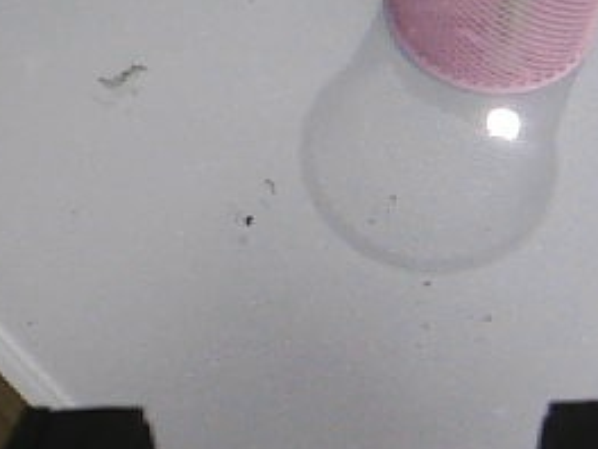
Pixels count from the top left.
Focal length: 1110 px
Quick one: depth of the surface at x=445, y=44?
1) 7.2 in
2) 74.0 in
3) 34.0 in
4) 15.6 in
4
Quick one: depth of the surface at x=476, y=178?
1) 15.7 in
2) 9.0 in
1
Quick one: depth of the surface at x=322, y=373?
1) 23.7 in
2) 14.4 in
2
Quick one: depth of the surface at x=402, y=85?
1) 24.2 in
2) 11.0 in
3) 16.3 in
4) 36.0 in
3
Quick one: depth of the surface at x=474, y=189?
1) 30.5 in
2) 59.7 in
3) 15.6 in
3
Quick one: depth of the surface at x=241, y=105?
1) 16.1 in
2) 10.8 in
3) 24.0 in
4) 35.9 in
1
